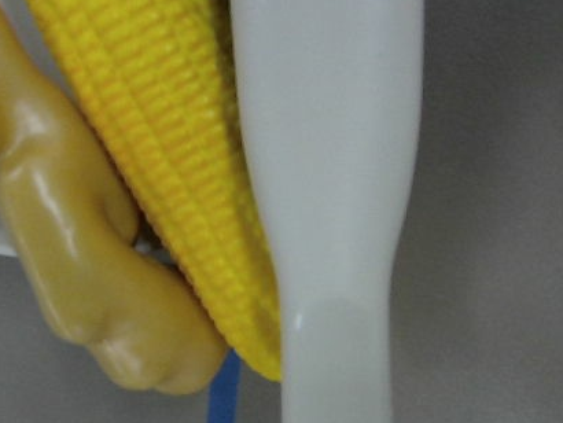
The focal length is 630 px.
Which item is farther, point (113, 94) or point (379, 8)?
point (113, 94)

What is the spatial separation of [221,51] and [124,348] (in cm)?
7.7

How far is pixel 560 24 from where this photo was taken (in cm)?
17.9

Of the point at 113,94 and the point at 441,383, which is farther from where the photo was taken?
the point at 441,383

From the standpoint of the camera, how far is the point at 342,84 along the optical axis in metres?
0.123

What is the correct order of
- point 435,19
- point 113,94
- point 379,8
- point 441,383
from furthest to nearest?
point 441,383
point 435,19
point 113,94
point 379,8

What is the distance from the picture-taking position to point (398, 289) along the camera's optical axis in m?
0.203

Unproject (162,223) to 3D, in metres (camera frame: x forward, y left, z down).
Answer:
(0.158, 0.030, 0.003)

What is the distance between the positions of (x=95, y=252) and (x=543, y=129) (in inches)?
5.09

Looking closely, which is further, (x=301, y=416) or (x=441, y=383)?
(x=441, y=383)

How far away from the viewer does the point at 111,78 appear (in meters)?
0.152

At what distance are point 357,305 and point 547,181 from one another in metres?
0.094

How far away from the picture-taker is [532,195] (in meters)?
0.190

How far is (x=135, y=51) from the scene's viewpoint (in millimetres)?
150

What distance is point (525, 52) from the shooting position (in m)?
0.182

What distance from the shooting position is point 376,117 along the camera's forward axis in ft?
0.408

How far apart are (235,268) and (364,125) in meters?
0.051

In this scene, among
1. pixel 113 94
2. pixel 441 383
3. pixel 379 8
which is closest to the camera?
pixel 379 8

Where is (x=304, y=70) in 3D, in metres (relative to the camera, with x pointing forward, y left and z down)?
(0.124, -0.004, -0.027)

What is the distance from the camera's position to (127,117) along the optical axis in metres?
0.153

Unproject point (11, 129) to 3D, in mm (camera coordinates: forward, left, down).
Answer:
(153, 64, -19)

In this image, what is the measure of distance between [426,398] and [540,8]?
0.125m
